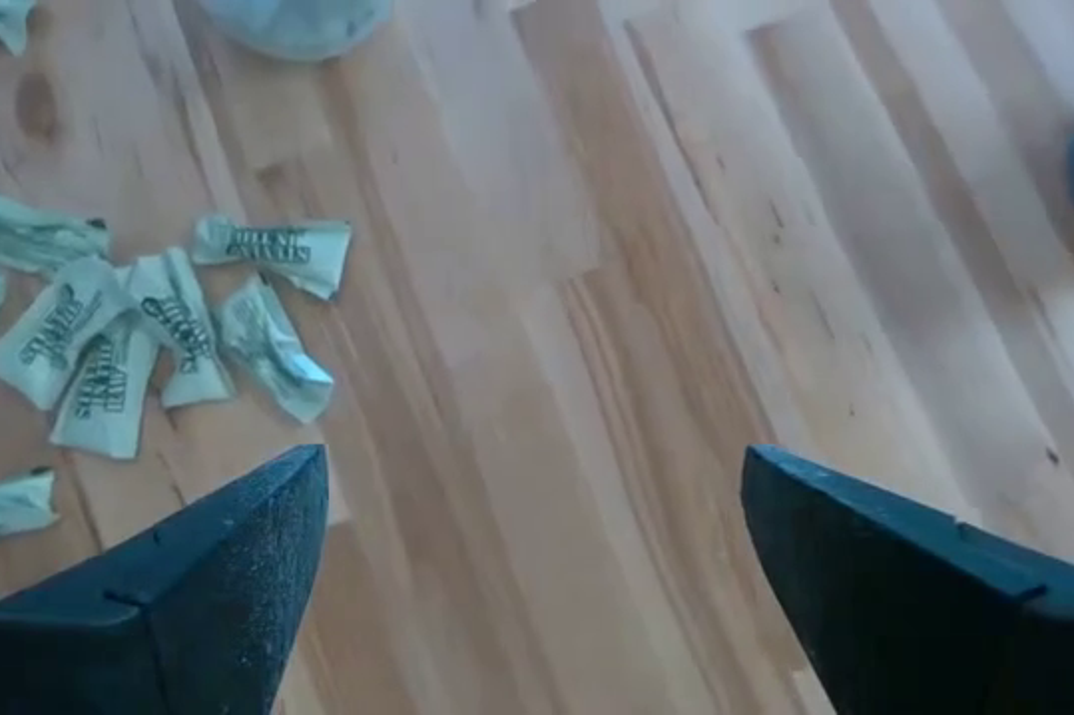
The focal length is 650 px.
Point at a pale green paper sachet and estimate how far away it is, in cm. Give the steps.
Position in the image: (258, 333)
Edges: (232, 295), (314, 418)
Span in the image = sqrt((314 - 232)^2 + (418 - 295)^2) = 148 px
Actual span ≈ 5.7 cm
Distance = focal length * actual span / span in the image = 650 * 5.7 / 148 = 25.0 cm
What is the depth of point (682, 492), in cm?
24.8
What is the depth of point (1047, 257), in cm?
26.7
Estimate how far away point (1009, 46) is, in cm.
28.0
